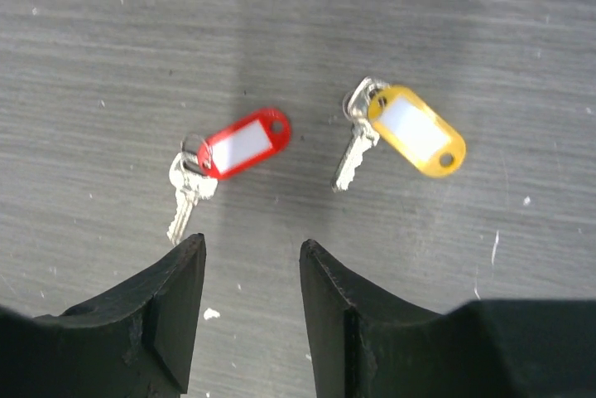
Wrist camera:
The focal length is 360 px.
If the goal is clearance from the silver key located at (356, 101), is the correct sideways move for the gripper right or left? Answer: left
Based on the photo, which is farther from the gripper's fingertips: the red-tagged key located at (256, 137) or the yellow tag? Answer: the yellow tag
